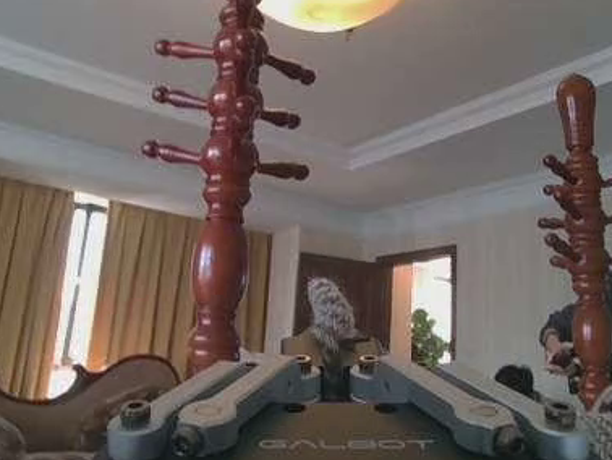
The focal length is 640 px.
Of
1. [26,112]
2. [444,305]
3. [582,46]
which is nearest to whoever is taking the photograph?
[582,46]

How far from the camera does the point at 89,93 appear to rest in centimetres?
359.4

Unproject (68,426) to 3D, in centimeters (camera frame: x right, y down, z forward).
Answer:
(-153.4, 127.2, 411.3)

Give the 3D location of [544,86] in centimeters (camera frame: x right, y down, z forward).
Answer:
(124.2, -74.7, 328.3)

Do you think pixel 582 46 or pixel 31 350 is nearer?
pixel 582 46

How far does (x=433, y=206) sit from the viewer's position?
5.291 m

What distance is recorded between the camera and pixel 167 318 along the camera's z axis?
5313 mm

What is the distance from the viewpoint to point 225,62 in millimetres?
957

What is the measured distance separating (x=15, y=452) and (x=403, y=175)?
10.113ft

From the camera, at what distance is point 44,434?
4.012m

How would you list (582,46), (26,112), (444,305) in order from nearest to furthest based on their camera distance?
(582,46) → (26,112) → (444,305)

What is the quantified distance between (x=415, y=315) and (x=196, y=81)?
111.52 inches

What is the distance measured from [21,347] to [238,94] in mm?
4376

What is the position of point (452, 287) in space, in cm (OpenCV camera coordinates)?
(113.7, 44.4, 497.7)

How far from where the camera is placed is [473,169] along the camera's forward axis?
4422 millimetres

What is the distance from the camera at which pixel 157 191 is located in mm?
4833

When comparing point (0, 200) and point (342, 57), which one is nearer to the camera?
point (342, 57)

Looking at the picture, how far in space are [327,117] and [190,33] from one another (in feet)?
3.984

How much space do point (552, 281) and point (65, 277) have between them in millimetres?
3628

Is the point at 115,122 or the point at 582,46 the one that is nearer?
the point at 582,46

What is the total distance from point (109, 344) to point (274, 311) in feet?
4.603

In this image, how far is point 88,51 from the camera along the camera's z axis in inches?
132.08

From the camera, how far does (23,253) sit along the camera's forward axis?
15.622 feet
